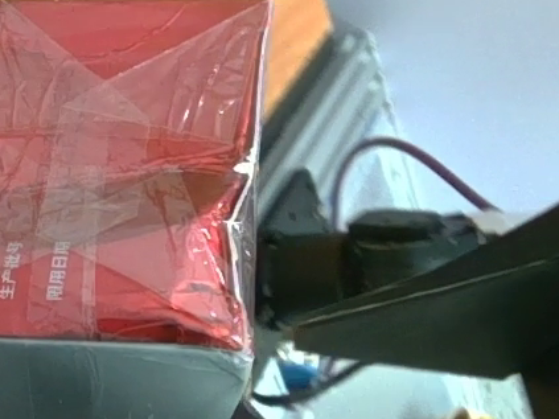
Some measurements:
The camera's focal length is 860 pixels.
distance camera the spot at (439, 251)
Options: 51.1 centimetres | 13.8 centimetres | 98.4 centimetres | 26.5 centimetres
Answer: 51.1 centimetres
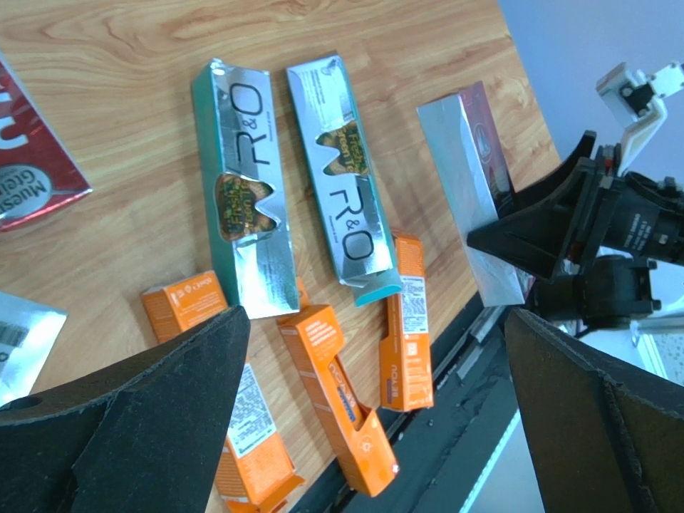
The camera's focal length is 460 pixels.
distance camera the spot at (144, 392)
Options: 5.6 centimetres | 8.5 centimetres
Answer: 8.5 centimetres
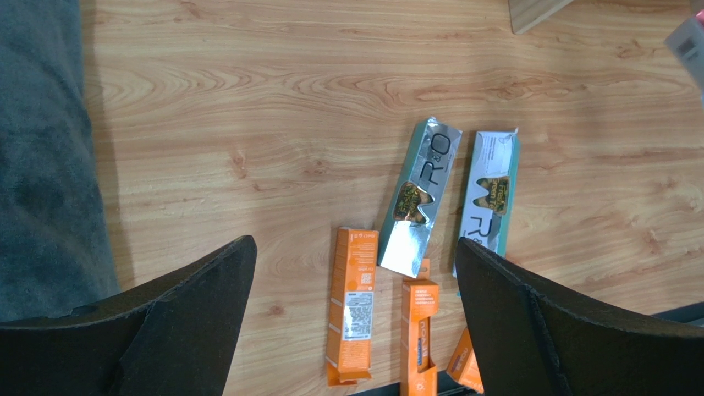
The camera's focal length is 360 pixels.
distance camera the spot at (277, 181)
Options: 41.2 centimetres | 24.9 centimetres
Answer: 41.2 centimetres
